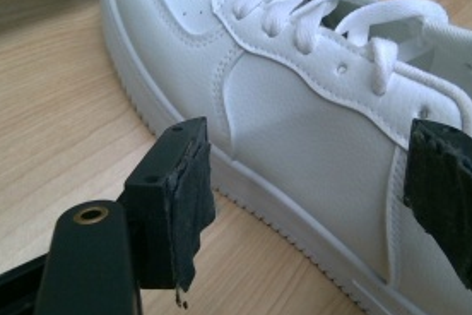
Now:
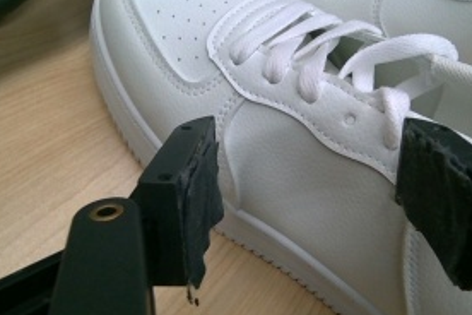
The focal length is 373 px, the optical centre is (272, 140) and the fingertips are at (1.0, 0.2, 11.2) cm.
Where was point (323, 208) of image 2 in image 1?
[312, 157]
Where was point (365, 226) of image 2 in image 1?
[351, 173]
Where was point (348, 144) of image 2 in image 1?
[338, 92]
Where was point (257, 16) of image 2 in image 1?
out of view
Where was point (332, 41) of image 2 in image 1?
[330, 3]
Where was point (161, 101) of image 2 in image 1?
[165, 53]
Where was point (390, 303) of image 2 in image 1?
[372, 250]
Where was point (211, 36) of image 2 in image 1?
out of view
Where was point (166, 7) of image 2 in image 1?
out of view
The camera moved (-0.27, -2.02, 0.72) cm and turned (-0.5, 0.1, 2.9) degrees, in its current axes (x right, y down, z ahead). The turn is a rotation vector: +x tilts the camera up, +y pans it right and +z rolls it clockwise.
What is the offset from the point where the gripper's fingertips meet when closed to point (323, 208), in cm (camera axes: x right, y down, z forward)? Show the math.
In image 1: (312, 157)
Lens distortion: small
With the camera's turn undone = (312, 157) rotated by (0.5, -0.1, -2.9) degrees = (312, 152)
Disparity in y = 152 − 208 = -56 px
Pixels from centre = 152 − 140 = 12 px
Depth = (focal length × move down − pixels from centre × move ahead) ÷ disparity = (373 × (-2.02) − 12 × 0.72) ÷ (-56) = (-753.46 − 8.64) ÷ (-56) = -762.1 ÷ (-56) = 13.6 cm
Right of the camera = (x − centre x) × depth ÷ focal length = (323 − 272) × 13.6 ÷ 373 = 1.9 cm
Down from the camera = (y − centre y) × depth ÷ focal length = (208 − 140) × 13.6 ÷ 373 = 2.5 cm
Offset = (right, down, depth) − fingertips = (1.9, 2.5, 13.6) − (1.0, 0.2, 11.2) = (0.9, 2.3, 2.4) cm
Between the fingers? no
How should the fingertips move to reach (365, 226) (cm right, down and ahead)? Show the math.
In image 1: (351, 173)
Lens distortion: small
With the camera's turn undone = (351, 173) rotated by (0.5, -0.1, -2.9) degrees = (352, 166)
Disparity in y = 166 − 226 = -60 px
Pixels from centre = 166 − 140 = 26 px
Depth = (focal length × move down − pixels from centre × move ahead) ÷ disparity = (373 × (-2.02) − 26 × 0.72) ÷ (-60) = (-753.46 − 18.72) ÷ (-60) = -772.18 ÷ (-60) = 12.9 cm
Right of the camera = (x − centre x) × depth ÷ focal length = (365 − 272) × 12.9 ÷ 373 = 3.2 cm
Down from the camera = (y − centre y) × depth ÷ focal length = (226 − 140) × 12.9 ÷ 373 = 3.0 cm
Offset = (right, down, depth) − fingertips = (3.2, 3.0, 12.9) − (1.0, 0.2, 11.2) = (2.2, 2.8, 1.7) cm
Between the fingers? no
